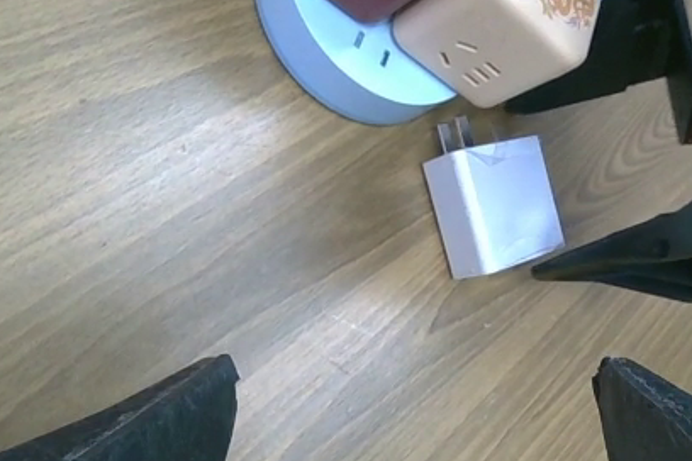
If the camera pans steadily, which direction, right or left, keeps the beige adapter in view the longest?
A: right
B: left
A: right
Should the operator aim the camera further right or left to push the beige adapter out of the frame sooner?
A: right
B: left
B: left
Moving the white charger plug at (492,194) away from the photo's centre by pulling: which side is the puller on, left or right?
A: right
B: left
A: right
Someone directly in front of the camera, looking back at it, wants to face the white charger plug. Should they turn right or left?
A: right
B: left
B: left
